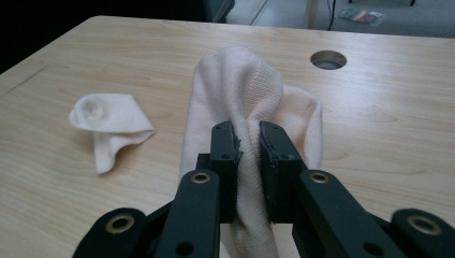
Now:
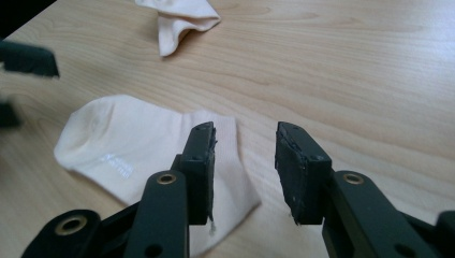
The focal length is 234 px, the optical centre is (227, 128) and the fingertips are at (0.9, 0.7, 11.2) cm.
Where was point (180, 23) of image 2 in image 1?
[117, 142]
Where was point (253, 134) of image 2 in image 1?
out of view
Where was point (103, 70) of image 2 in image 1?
[32, 188]
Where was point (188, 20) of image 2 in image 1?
[124, 136]
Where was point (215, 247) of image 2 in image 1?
out of view
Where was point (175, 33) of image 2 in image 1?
[112, 152]
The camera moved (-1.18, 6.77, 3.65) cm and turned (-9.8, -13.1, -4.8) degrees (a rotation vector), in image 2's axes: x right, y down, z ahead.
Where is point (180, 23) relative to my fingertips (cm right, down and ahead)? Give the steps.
Match in image 1: (117, 142)
Lens distortion: small
Without the rotation = (117, 142) rotated by (9.8, 13.1, 4.8) degrees = (177, 96)
Parallax in y = 96 − 23 = 73 px
Pixels from centre = 96 − 128 = -32 px
Depth = (focal length × move down − pixels from centre × move ahead) / parallax = (234 × 6.77 − (-32) × 3.65) / 73 = (1584.18 − (-116.8)) / 73 = 1700.98 / 73 = 23.3 cm
Right of the camera = (x − centre x) × depth / focal length = (180 − 227) × 23.3 / 234 = -4.7 cm
Down from the camera = (y − centre y) × depth / focal length = (23 − 128) × 23.3 / 234 = -10.5 cm
From the fingertips = (right, down, depth) − fingertips = (-4.7, -10.5, 23.3) − (0.9, 0.7, 11.2) = (-5.6, -11.2, 12.1) cm
Between the fingers? no
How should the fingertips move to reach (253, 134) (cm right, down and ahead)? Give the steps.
Match in image 1: out of view, so can't triangulate
Estimated depth ≈ 16.7 cm
Right of the camera = (x − centre x) × depth / focal length = (253 − 227) × 16.7 / 234 = 1.9 cm
Down from the camera = (y − centre y) × depth / focal length = (134 − 128) × 16.7 / 234 = 0.4 cm
From the fingertips = (right, down, depth) − fingertips = (1.9, 0.4, 16.7) − (0.9, 0.7, 11.2) = (1.0, -0.3, 5.5) cm
Between the fingers? no
